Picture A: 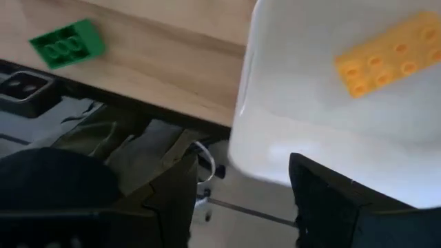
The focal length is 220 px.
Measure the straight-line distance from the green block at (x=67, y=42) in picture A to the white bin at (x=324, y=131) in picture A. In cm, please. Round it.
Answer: 26 centimeters
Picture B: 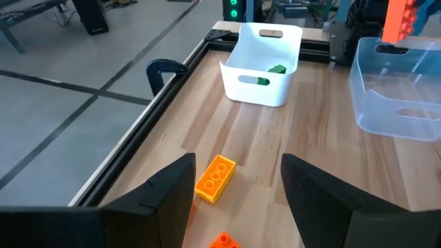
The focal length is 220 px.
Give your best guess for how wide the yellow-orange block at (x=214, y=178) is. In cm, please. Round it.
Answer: 4 centimeters
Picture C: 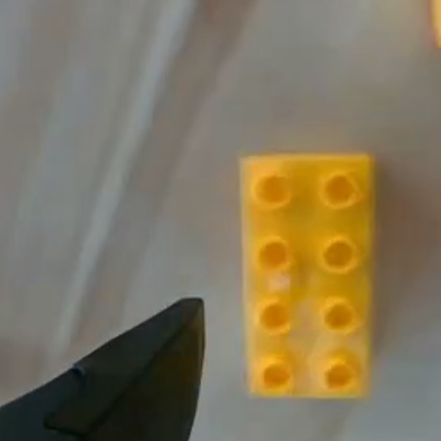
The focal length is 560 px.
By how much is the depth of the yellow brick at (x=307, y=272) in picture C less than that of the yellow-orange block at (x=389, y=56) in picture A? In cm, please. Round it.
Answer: 3 centimeters
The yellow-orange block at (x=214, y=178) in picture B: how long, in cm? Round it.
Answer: 7 centimeters
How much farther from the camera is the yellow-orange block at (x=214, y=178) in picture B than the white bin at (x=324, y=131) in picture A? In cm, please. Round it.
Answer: 9 centimeters
